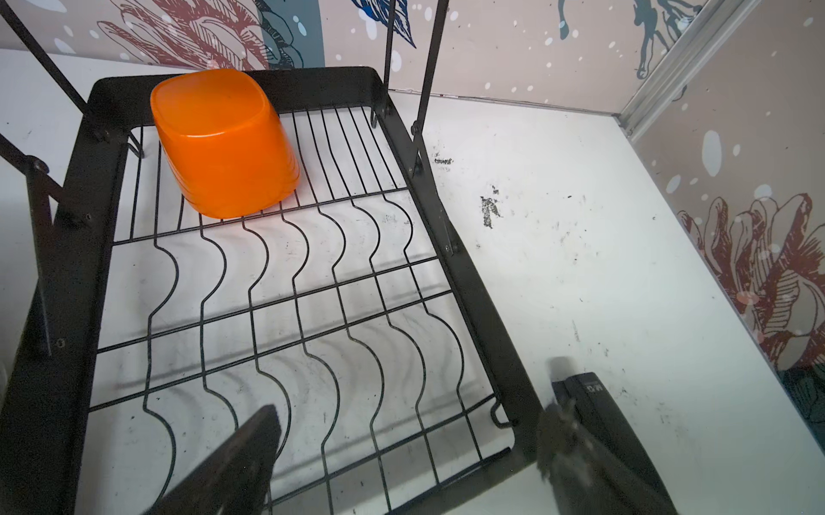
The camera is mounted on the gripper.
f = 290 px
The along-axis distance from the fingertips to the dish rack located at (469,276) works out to 14.9 cm.
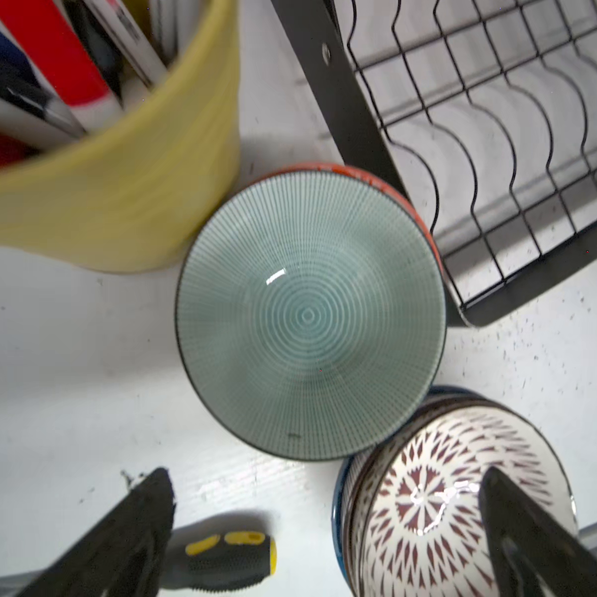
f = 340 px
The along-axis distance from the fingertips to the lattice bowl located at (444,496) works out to 6.1 cm.
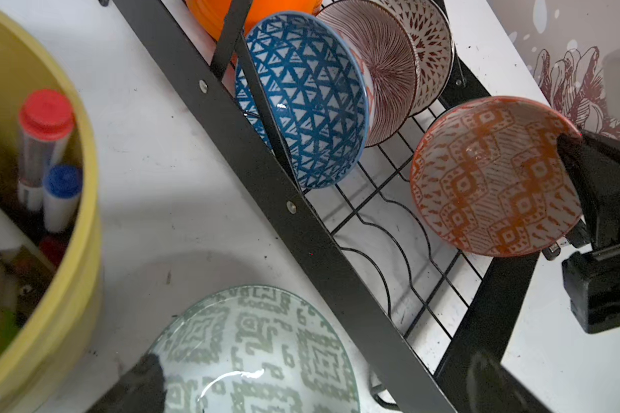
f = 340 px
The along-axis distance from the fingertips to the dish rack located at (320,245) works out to 10.7 cm.
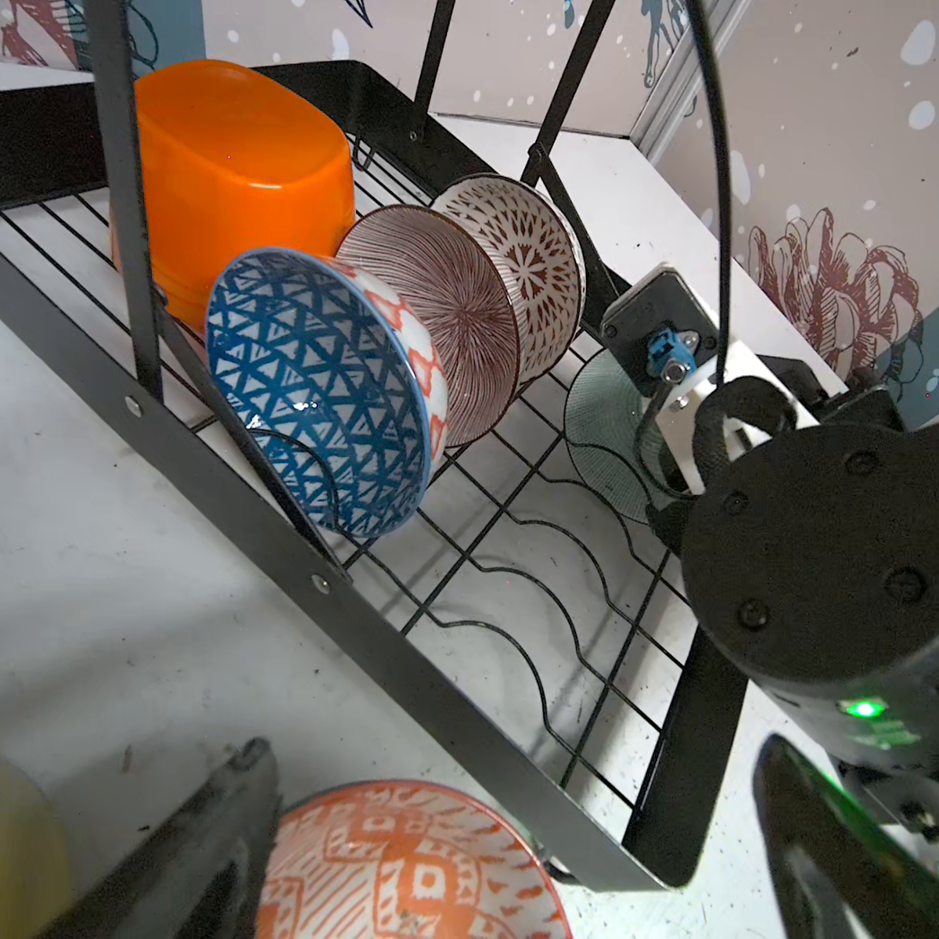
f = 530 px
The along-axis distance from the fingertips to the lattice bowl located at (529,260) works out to 24.7 cm.
